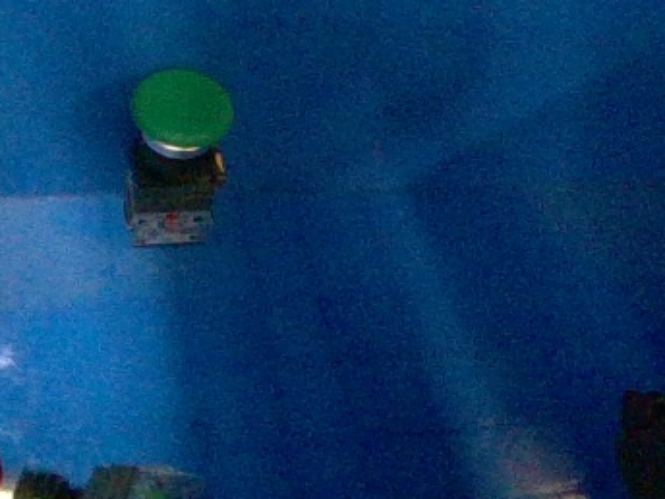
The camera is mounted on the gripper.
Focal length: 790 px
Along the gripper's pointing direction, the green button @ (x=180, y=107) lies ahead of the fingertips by 19.8 cm.
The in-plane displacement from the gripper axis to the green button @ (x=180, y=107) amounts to 2.5 cm left and 3.1 cm down.
